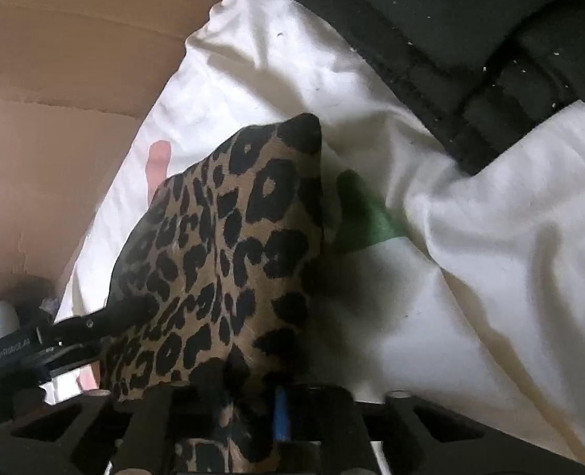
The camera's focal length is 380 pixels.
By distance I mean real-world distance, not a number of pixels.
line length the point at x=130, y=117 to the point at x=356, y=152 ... 13.4 in.
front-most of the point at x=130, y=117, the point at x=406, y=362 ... The point at x=406, y=362.
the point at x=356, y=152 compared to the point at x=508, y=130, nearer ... The point at x=508, y=130.
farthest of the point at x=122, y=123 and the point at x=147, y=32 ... The point at x=122, y=123.
